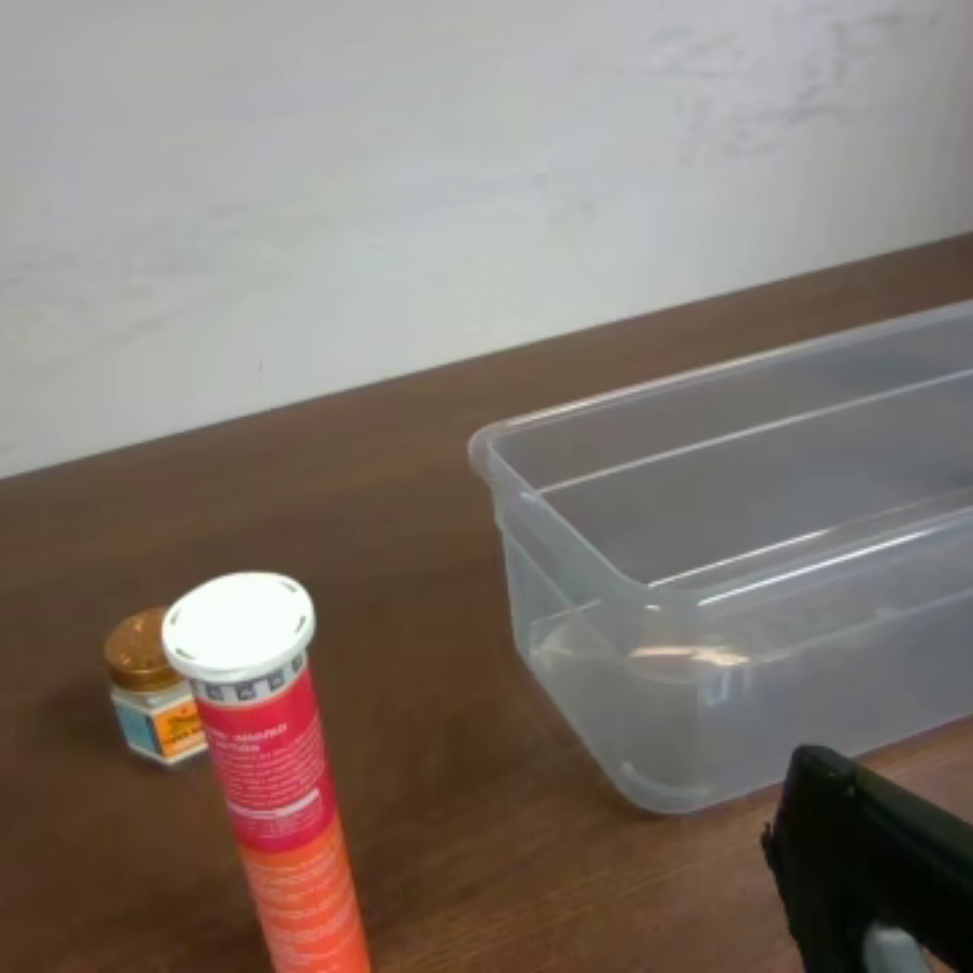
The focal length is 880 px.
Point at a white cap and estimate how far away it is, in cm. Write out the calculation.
Pixel: (239, 622)
Endpoints: (166, 642), (312, 612)
Apparent span = sqrt((312 - 166)^2 + (642 - 612)^2) = 149 px
Real span: about 3.1 cm
Distance = focal length * real span / apparent span = 880 * 3.1 / 149 = 18.3 cm
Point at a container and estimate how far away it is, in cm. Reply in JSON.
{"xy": [750, 590], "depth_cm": 23.6}
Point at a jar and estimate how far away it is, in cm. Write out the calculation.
Pixel: (150, 687)
Endpoints: (126, 621), (174, 764)
Apparent span = sqrt((174 - 126)^2 + (764 - 621)^2) = 151 px
Real span: about 5.9 cm
Distance = focal length * real span / apparent span = 880 * 5.9 / 151 = 34.4 cm
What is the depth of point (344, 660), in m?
0.390
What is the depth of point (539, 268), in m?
0.671
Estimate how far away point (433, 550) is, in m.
0.456
